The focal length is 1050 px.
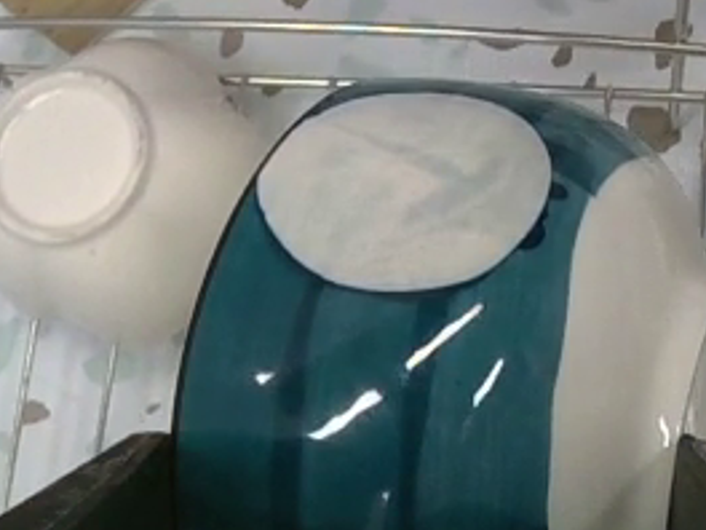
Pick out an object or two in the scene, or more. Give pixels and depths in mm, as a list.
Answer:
- small white bowl (102, 188): 308 mm

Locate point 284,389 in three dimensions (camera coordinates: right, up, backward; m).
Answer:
(-0.009, -0.016, -0.136)

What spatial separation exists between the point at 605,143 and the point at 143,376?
24.3 cm

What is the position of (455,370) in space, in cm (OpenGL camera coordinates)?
(1.3, -1.3, -13.1)

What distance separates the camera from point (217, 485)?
141 millimetres

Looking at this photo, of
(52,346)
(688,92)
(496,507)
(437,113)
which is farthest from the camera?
(52,346)

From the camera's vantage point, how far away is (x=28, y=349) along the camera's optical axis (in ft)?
1.228

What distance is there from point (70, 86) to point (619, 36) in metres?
0.174

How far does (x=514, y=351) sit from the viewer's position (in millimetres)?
132

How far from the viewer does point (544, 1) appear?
13.88 inches

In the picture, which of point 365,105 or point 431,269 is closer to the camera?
point 431,269

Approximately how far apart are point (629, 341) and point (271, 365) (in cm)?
4.8

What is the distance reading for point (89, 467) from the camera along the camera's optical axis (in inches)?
5.19

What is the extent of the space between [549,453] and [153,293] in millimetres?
207

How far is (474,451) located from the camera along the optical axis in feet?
0.426

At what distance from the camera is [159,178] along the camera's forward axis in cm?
31.0

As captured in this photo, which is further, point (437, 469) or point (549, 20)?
point (549, 20)

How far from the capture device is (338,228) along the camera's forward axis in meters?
0.142
